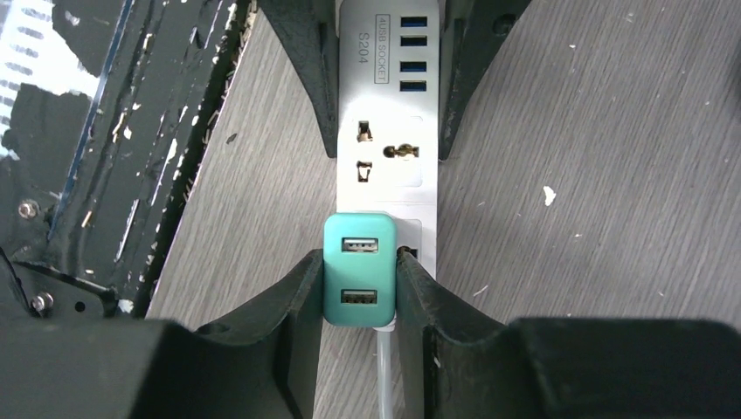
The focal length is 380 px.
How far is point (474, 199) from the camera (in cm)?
21.0
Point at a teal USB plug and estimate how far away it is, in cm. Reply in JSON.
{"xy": [358, 261], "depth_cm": 13.0}
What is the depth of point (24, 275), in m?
0.216
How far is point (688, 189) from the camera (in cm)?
20.4
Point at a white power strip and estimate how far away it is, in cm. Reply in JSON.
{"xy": [389, 105], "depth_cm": 18.2}
